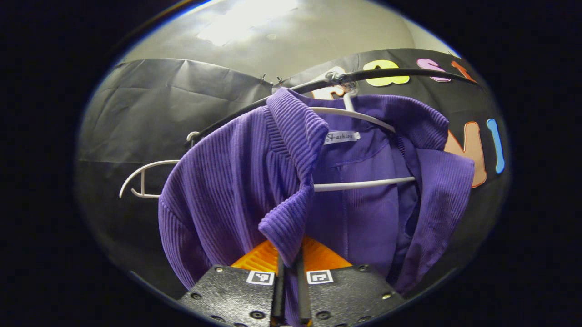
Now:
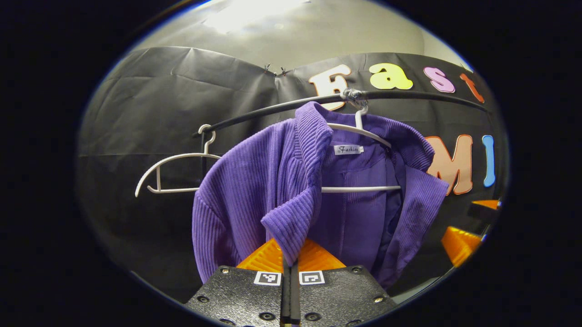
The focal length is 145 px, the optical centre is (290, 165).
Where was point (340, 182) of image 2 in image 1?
[335, 177]
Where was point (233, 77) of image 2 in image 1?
[229, 88]
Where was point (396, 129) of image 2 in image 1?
[394, 104]
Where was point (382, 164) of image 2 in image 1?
[387, 152]
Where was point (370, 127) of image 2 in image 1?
[365, 110]
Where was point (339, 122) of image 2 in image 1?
[326, 107]
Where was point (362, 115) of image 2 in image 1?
[351, 97]
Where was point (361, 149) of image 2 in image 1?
[356, 135]
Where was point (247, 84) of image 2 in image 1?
[242, 95]
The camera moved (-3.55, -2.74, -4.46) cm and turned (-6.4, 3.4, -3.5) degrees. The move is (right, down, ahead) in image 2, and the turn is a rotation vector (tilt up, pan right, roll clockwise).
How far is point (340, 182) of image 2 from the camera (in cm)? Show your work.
Same point in image 1: (335, 177)
Lens distortion: small
With the camera's turn undone = (335, 177) rotated by (6.4, -3.4, 3.5) degrees = (325, 163)
Parallax in y = 163 - 182 = -19 px
Pixels from centre = 163 - 165 = -2 px
Depth = (focal length * move down - pixels from centre * move ahead) / parallax = (145 * (-2.74) - (-2) * (-4.46)) / (-19) = (-397.3 - 8.92) / (-19) = -406.22 / (-19) = 21.4 cm
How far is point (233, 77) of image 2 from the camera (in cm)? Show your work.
Same point in image 1: (229, 88)
Lens distortion: too large to triangulate
Estimated depth ~ 61.6 cm
